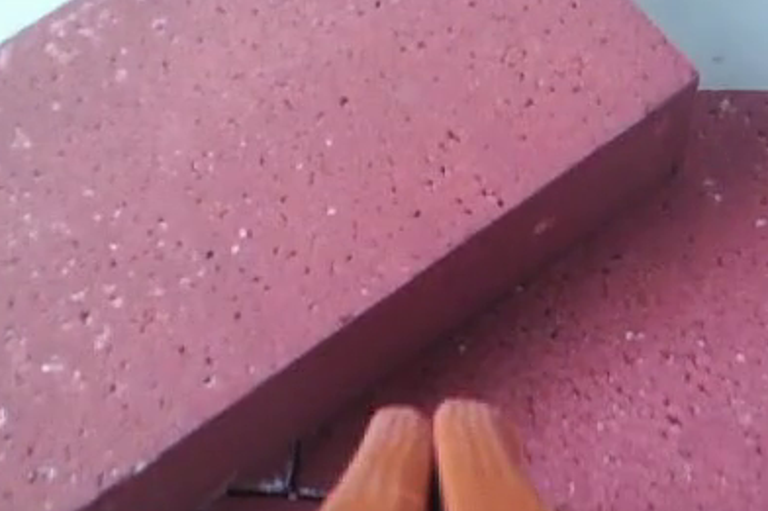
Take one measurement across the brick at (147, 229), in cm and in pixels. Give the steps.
Real size ≈ 12.6 cm
Endpoints: (16, 38), (293, 440)
Size in the image = sqrt((293 - 16)^2 + (440 - 38)^2) = 488 px
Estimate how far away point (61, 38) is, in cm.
25.0
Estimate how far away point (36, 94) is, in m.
0.244
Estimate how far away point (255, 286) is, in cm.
21.5
